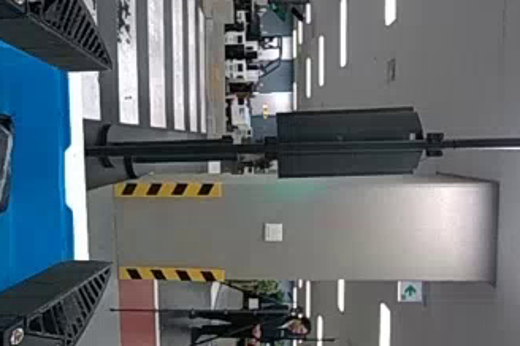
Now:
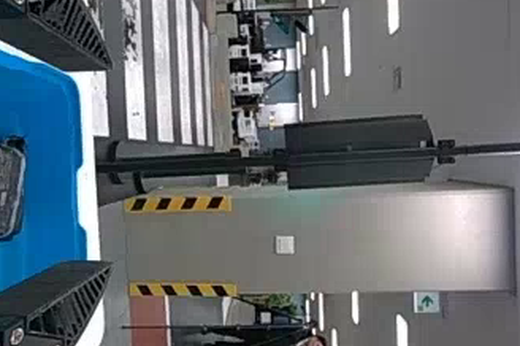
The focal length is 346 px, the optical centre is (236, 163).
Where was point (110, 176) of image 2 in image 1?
[100, 160]
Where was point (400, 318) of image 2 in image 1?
[383, 306]
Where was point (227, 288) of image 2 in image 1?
[215, 273]
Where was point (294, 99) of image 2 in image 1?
[288, 87]
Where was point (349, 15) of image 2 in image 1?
[347, 4]
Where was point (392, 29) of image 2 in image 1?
[388, 20]
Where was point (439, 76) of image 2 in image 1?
[433, 70]
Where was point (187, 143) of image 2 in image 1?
[180, 129]
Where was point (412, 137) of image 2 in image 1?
[403, 129]
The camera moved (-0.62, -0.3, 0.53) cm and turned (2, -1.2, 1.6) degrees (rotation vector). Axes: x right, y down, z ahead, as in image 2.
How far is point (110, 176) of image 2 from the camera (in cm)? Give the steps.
Same point in image 1: (100, 160)
Lens distortion: small
With the camera's turn undone = (100, 160) rotated by (-2, 1.2, -1.6) degrees = (108, 176)
Shift in x = 108 - 110 = -2 px, too small to triangulate
Depth by eye ~ 241.3 cm
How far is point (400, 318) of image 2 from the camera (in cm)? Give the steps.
Same point in image 1: (383, 306)
Lens distortion: small
With the camera's turn undone = (383, 306) rotated by (-2, 1.2, -1.6) degrees = (398, 317)
Shift in x = 398 - 400 = -2 px, too small to triangulate
Depth by eye ~ 427.8 cm
